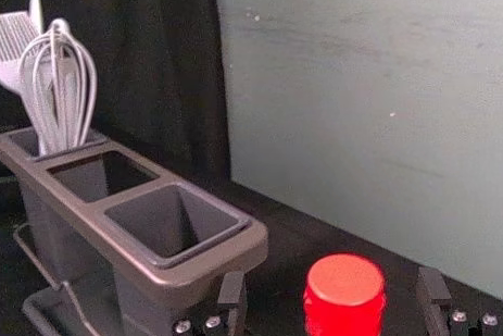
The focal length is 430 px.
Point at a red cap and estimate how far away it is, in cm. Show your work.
Pixel: (344, 290)
Opposite edges: (304, 302), (385, 302)
Apparent span = 385 - 304 = 81 px
True span ~ 3.0 cm
Depth = focal length * true span / apparent span = 430 * 3.0 / 81 = 15.9 cm
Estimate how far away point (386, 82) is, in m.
0.74
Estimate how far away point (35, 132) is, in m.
0.33
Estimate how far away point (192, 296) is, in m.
0.18
